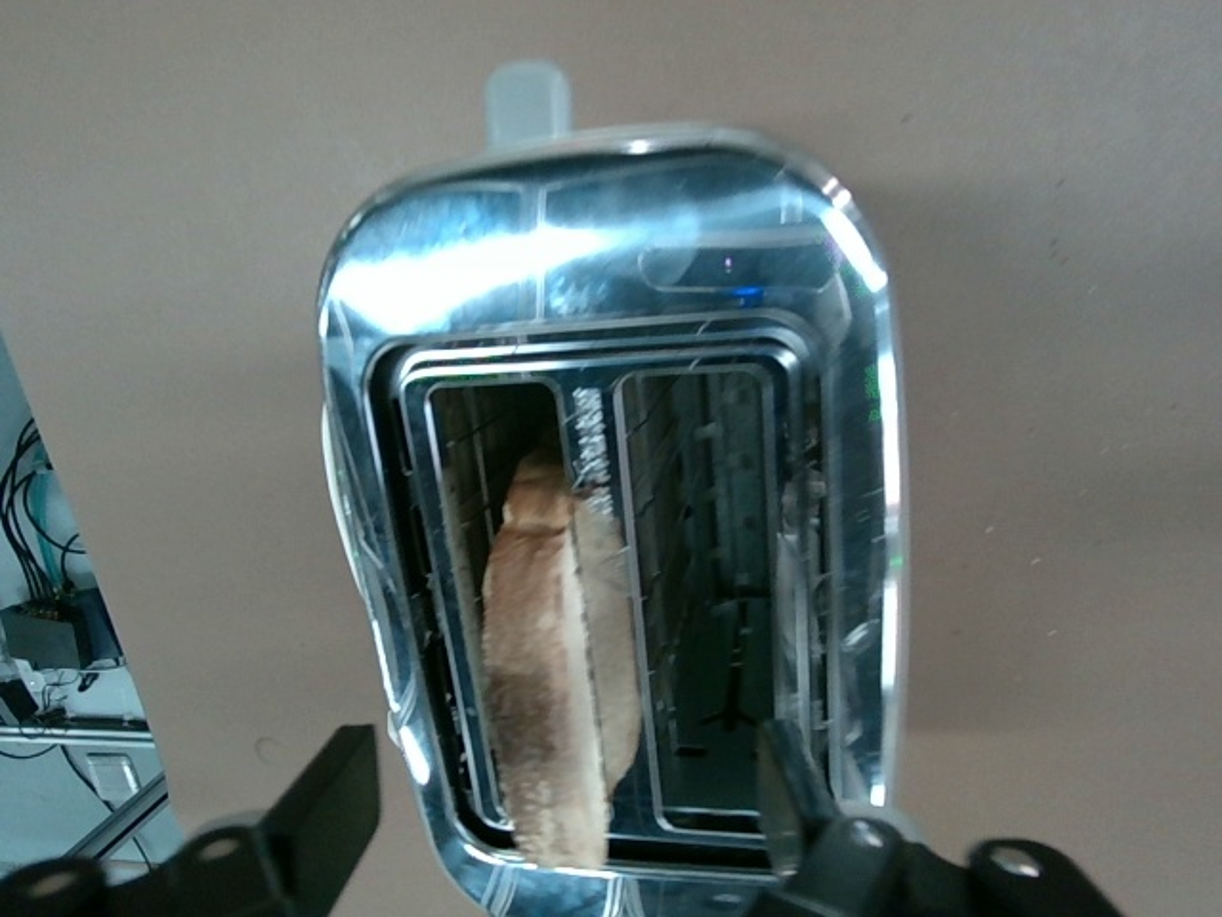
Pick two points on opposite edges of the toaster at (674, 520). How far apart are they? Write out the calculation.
Real size ≈ 15.4 cm
Opposite edges: (345, 537), (903, 509)
Apparent size = √((903 − 345)² + (537 − 509)²) = 559 px
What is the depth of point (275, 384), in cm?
40.8
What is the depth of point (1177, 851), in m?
0.386
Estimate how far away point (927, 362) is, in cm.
33.9
